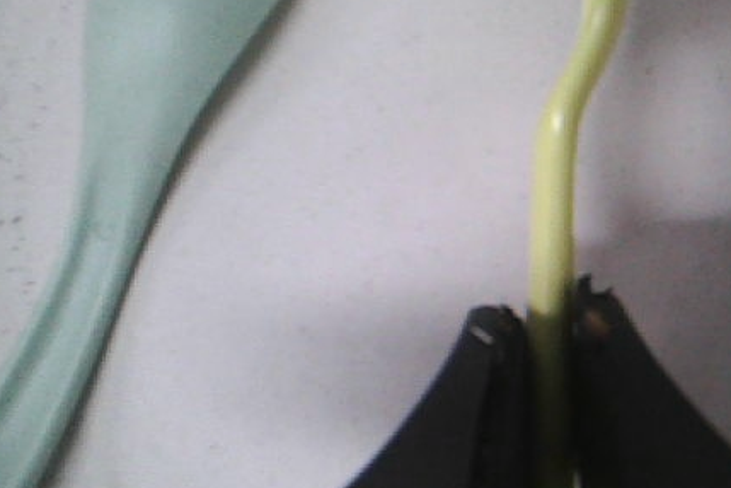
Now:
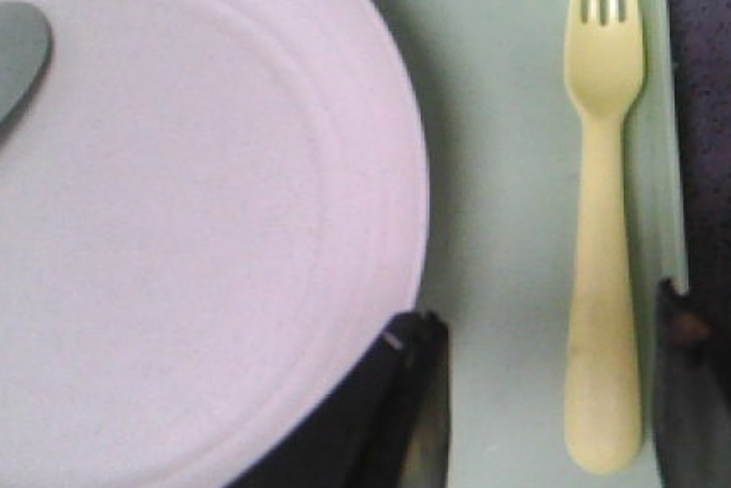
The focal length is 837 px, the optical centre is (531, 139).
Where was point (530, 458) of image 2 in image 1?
out of view
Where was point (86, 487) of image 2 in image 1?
out of view
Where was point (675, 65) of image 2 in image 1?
out of view
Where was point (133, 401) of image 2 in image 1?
out of view
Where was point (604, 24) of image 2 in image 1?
out of view
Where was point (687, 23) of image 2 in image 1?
out of view
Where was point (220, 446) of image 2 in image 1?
out of view
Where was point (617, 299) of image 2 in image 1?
out of view
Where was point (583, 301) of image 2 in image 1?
out of view
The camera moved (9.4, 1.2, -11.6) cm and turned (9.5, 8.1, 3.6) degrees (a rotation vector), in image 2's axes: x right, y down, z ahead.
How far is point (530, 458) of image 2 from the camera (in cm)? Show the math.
Match in image 1: out of view, so can't triangulate
Depth ≈ 24.6 cm
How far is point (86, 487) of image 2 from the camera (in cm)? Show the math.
Match in image 1: out of view, so can't triangulate
Depth ≈ 24.9 cm
